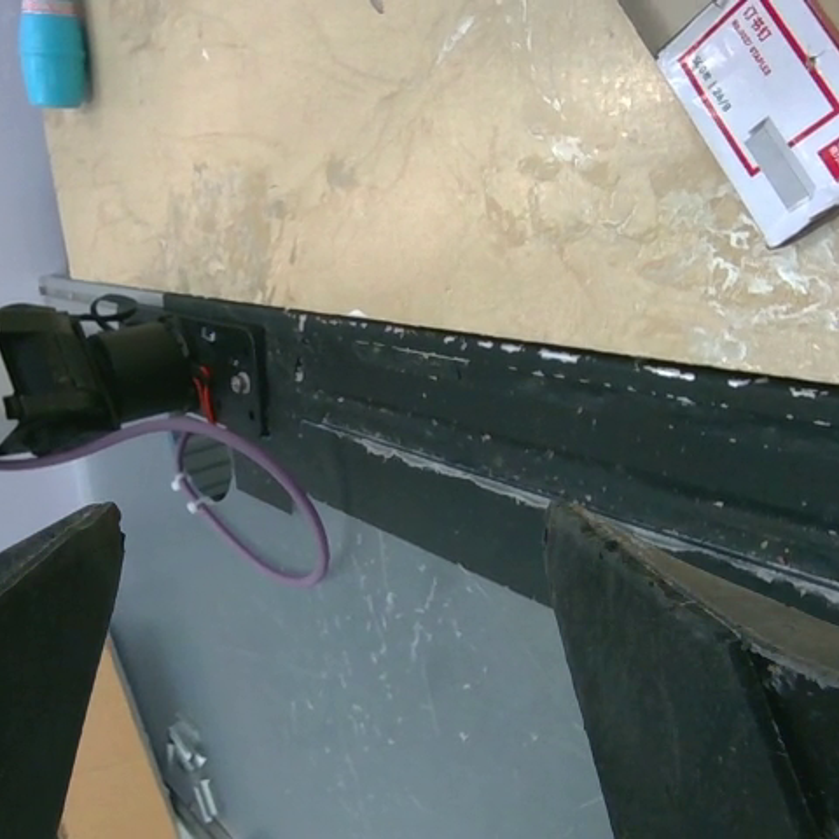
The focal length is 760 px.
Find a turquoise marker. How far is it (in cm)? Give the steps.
Location: (46, 70)
Opposite edges: (22, 56), (85, 51)
Size in the image = sqrt((85 - 22)^2 + (56 - 51)^2) = 63 px
Actual size: about 4.4 cm
Depth = focal length * actual size / size in the image = 760 * 4.4 / 63 = 53.1 cm
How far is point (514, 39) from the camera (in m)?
0.277
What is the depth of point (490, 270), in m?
0.314
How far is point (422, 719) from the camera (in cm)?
42.2
